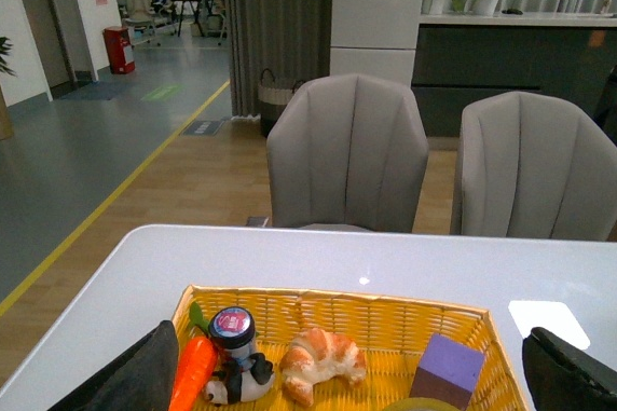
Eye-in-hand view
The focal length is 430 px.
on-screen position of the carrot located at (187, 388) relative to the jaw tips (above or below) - Below.
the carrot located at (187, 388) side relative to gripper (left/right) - Left.
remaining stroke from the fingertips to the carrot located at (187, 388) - 22.7 cm.
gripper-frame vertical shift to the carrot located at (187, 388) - 26.9 cm down.
